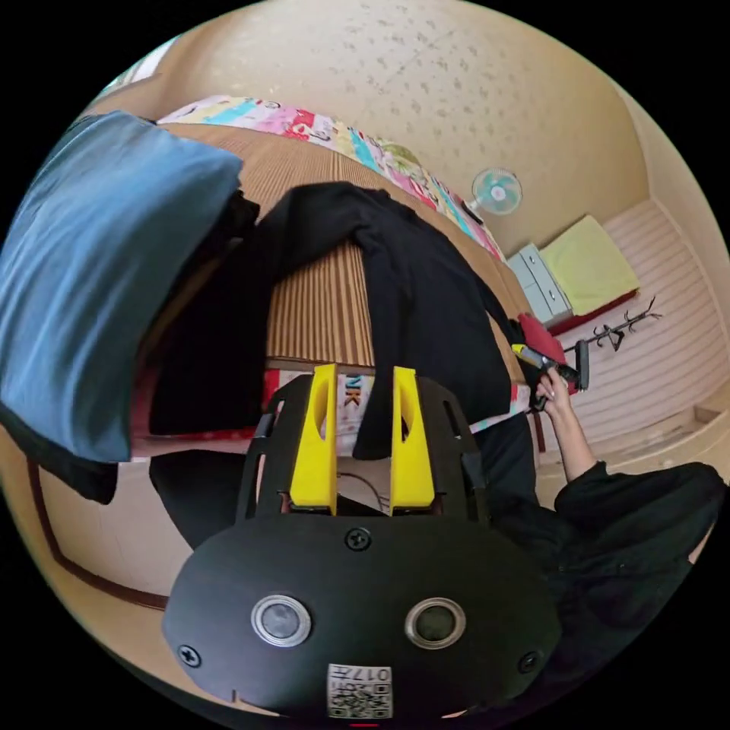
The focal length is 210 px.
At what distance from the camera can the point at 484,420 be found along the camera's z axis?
0.574 m

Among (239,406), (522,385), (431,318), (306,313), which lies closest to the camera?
(239,406)

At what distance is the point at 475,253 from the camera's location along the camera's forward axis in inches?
43.36

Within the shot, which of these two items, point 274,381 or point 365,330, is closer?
point 274,381

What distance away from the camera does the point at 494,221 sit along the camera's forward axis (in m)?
2.008

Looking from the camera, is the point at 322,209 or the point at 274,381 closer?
the point at 274,381

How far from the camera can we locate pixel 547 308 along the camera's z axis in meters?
2.153

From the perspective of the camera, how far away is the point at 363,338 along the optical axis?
38.5 centimetres

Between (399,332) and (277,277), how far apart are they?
0.814ft

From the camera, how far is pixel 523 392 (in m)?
0.796

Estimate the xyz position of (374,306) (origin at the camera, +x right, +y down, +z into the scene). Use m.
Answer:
(0.011, -0.135, 0.422)

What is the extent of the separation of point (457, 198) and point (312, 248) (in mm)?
2207

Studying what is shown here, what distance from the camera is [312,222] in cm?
40.2

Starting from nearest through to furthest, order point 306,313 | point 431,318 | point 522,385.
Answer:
point 306,313, point 431,318, point 522,385

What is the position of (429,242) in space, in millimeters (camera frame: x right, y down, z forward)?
(213, -464, 664)

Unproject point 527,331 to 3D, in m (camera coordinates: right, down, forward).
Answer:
(0.791, -0.207, 0.889)

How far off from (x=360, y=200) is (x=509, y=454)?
93.9cm

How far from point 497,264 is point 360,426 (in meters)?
1.657

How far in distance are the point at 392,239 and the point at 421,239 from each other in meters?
0.172

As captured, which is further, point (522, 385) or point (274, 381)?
point (522, 385)

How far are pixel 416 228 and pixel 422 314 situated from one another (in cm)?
41.7

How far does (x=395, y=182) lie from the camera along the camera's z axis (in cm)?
91.8

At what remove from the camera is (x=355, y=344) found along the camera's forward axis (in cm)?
37.0
